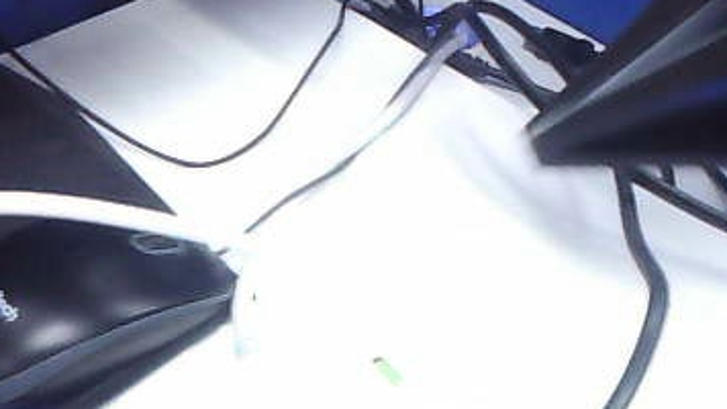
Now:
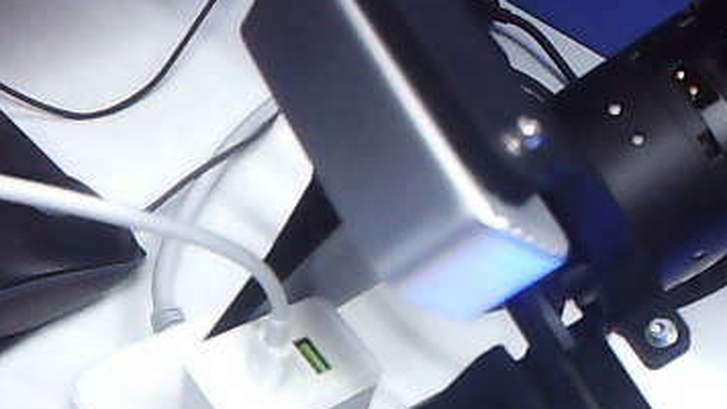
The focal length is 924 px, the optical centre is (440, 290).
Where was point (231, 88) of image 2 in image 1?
[336, 137]
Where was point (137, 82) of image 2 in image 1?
[251, 132]
